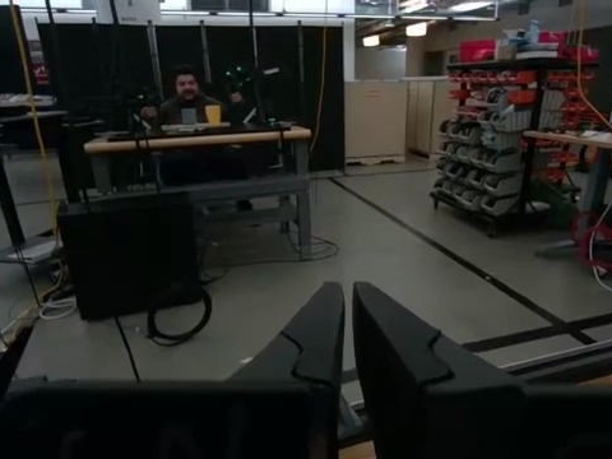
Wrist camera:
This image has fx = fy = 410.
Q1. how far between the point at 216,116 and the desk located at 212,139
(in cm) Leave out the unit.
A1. 53.9

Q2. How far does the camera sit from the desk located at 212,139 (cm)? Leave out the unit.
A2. 238.6

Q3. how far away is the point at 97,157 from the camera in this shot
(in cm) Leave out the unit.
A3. 242.1

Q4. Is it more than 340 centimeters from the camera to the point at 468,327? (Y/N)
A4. N

